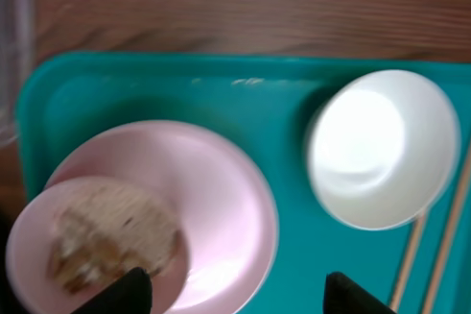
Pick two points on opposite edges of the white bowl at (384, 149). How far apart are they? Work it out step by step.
True span: about 12.3 cm
Edge pixels: (325, 207), (441, 91)
Span in pixels = sqrt((441 - 325)^2 + (207 - 91)^2) = 164 px
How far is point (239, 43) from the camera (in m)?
0.245
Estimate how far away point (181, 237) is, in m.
0.248
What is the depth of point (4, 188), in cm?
24.3
